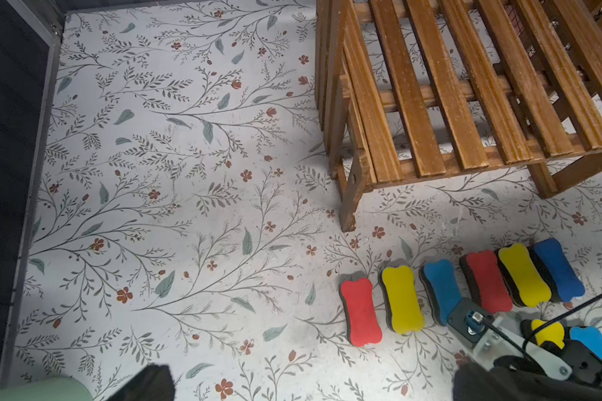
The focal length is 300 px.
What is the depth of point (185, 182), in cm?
41.9
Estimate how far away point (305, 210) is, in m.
0.408
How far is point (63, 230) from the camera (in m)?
0.394
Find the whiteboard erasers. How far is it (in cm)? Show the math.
Pixel: (402, 299)
Edges: (385, 302), (417, 297)
Size in pixels = √((417 - 385)² + (302 - 297)²) = 32 px
Real size ≈ 3.9 cm
Distance = focal length × real size / size in pixels = 300 × 3.9 / 32 = 36.6 cm
